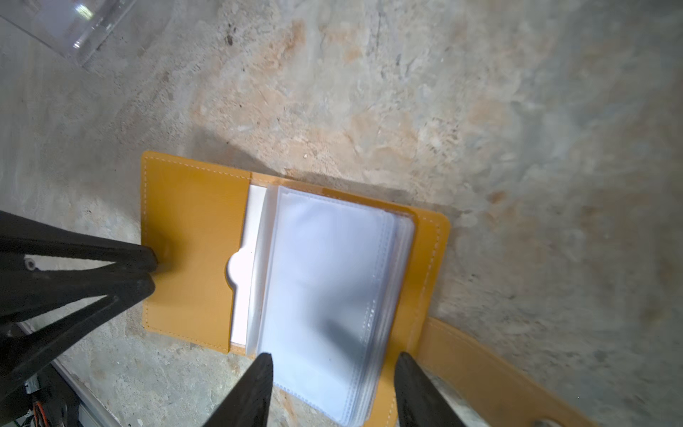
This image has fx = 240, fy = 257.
Question: How do the white insert at pixel 255,229 and point 529,69 compare, which is closer to the camera?
Answer: point 529,69

Question: Need depth of point 207,126 from the camera. In meters, please.
Answer: roughly 0.152 meters

Question: For my depth test, please say which of point 253,144 and point 329,55 is the farther object.
Answer: point 253,144

Question: Identify whichever of point 164,189 and point 444,328 lies farther from the camera.
Answer: point 164,189

